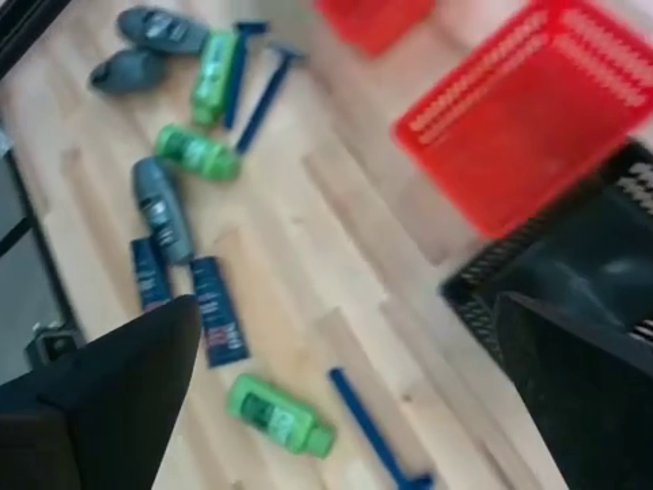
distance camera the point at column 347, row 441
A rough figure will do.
The point at column 347, row 441 appears at a camera distance of 37 centimetres.
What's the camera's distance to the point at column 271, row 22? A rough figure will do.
The point at column 271, row 22 appears at a camera distance of 45 centimetres.
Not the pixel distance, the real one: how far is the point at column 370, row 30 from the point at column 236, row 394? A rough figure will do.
Going straight from the point at column 370, row 30 to the point at column 236, row 394 covers 33 centimetres.
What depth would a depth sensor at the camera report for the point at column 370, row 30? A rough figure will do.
Looking through the camera, the point at column 370, row 30 is about 36 centimetres away.
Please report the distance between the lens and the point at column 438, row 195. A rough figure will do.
Along the camera's viewing axis, the point at column 438, row 195 is 37 centimetres out.
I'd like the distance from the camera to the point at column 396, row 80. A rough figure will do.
The point at column 396, row 80 lies at roughly 39 centimetres from the camera.
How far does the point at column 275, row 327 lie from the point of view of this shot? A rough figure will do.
The picture puts the point at column 275, row 327 at a depth of 41 centimetres.
